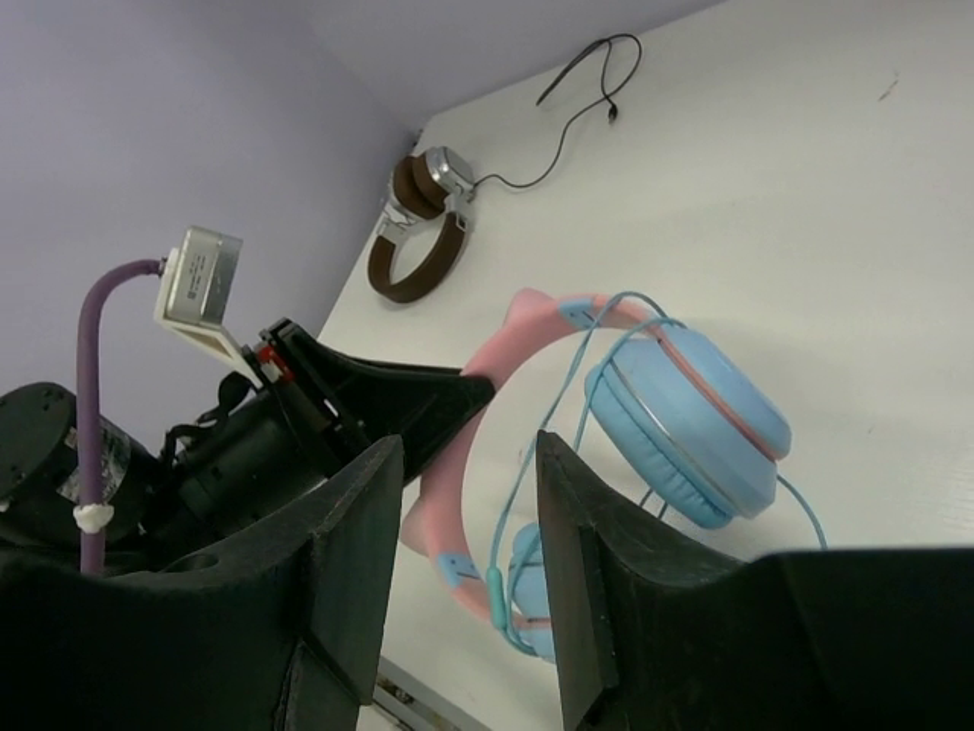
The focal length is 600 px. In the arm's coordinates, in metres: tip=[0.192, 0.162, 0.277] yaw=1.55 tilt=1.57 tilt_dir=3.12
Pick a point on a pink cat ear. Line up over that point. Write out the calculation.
Pink cat ear: pixel (528, 297)
Going straight down, the gripper lands at: (803, 660)
Gap right in the picture ≈ -0.044 m
Gap up in the picture ≈ 0.163 m
Picture right, in the arm's axes = (cos(yaw), sin(yaw)) = (cos(1.55), sin(1.55)) = (0.021, 1.000)
Picture up, in the arm's axes = (-sin(yaw), cos(yaw)) = (-1.000, 0.021)
Move = gap right × picture right + gap up × picture up = -0.044 × (0.021, 1.000) + 0.163 × (-1.000, 0.021) = (-0.164, -0.041) m
Goal = tip + move = (0.192, 0.162) + (-0.164, -0.041) = (0.028, 0.121) m
Distance to move = √((-0.164)² + (-0.041)²) = 0.169 m
Already lined up (within 0.02 m)? 0.169 ≥ 0.02, so no
